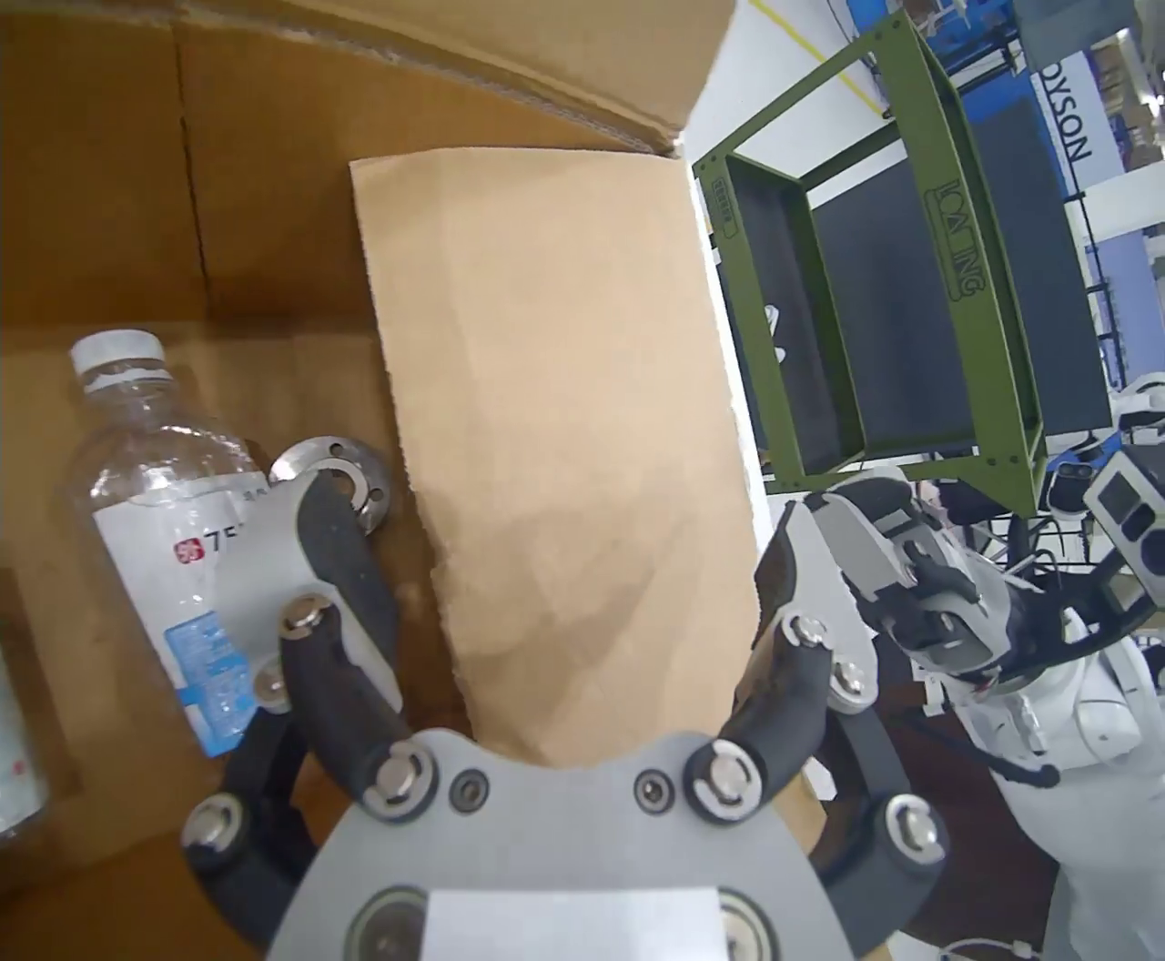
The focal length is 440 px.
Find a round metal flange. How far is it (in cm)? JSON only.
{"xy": [349, 459], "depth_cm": 22.7}
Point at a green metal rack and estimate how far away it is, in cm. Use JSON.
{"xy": [928, 121], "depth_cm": 53.5}
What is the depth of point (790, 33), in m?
2.308
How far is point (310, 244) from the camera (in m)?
0.176
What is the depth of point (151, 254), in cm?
15.5
